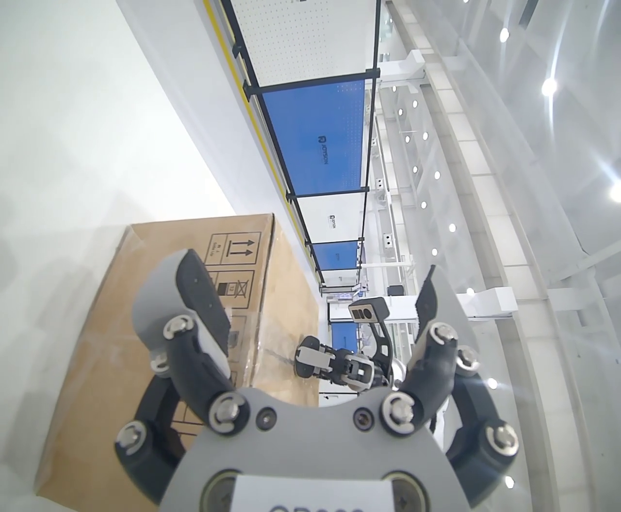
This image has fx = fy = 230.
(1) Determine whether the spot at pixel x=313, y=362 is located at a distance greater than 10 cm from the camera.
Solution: Yes.
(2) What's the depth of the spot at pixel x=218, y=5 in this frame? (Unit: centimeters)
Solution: Approximately 149.5 cm.
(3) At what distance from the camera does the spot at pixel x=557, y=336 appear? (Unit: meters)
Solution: Approximately 5.061 m.
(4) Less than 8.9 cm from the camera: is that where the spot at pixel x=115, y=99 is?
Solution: No.
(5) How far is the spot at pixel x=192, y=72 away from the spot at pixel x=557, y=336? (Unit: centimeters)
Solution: Approximately 802.2 cm.
